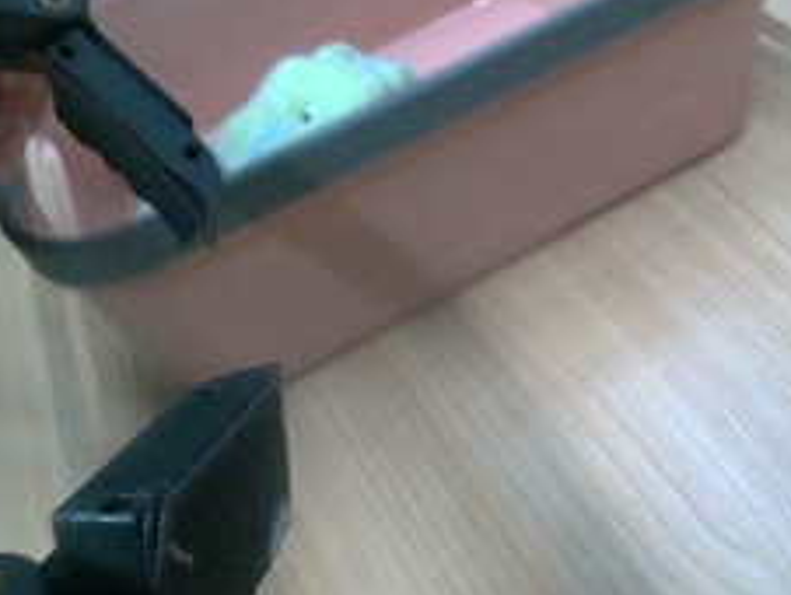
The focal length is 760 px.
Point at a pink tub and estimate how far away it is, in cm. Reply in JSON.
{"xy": [582, 57], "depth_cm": 22.8}
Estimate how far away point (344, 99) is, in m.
0.28
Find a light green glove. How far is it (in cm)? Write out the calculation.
Position in the image: (320, 85)
Endpoints: (222, 131), (377, 57)
Size in the image = √((377 - 222)² + (131 - 57)²) = 172 px
Physical size ≈ 6.6 cm
Distance from the camera = focal length · physical size / size in the image = 760 · 6.6 / 172 = 29.2 cm
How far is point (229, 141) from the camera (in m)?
0.29
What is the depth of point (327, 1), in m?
0.36
